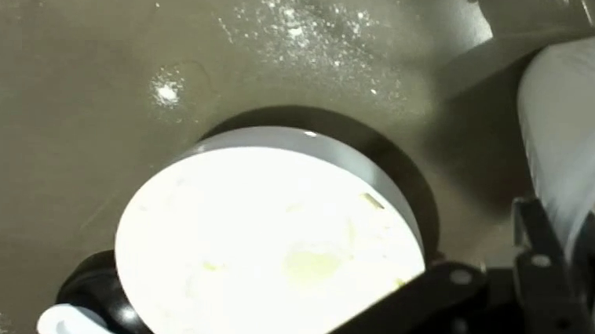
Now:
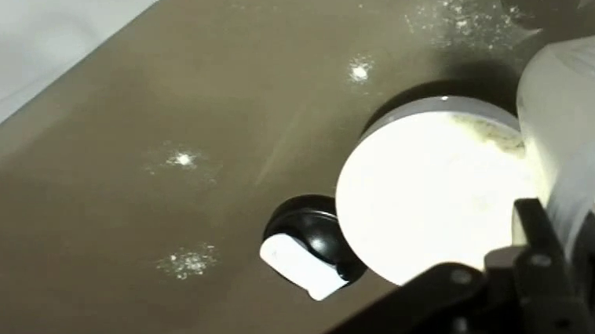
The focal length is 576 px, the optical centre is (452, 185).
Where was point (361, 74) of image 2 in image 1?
[169, 96]
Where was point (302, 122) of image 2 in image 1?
[98, 157]
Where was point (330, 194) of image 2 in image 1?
hidden
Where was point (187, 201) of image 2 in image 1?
out of view
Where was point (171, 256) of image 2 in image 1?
out of view
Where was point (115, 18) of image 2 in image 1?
out of view
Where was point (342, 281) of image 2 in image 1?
out of view
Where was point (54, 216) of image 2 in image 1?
out of view
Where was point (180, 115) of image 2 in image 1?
out of view
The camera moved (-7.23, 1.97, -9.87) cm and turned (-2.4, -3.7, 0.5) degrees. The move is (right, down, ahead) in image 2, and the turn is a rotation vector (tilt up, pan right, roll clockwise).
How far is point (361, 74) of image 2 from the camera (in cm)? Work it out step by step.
Match in image 1: (169, 96)
Lens distortion: small
Without the rotation = (169, 96) rotated by (2.4, 3.7, -0.5) degrees = (211, 76)
Parallax in x = 211 − 361 = -150 px
Pixels from centre = 211 − 452 = -241 px
Depth = (focal length × move right − pixels from centre × move ahead) / parallax = (576 × (-7.23) − (-241) × (-9.87)) / (-150) = (-4164.48 − 2378.67) / (-150) = -6543.15 / (-150) = 43.6 cm
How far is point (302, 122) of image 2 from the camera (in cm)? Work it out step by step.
Match in image 1: (98, 157)
Lens distortion: small
Without the rotation = (98, 157) rotated by (2.4, 3.7, -0.5) degrees = (146, 137)
Parallax in x = 146 − 302 = -156 px
Pixels from centre = 146 − 452 = -306 px
Depth = (focal length × move right − pixels from centre × move ahead) / parallax = (576 × (-7.23) − (-306) × (-9.87)) / (-156) = (-4164.48 − 3020.22) / (-156) = -7184.7 / (-156) = 46.1 cm
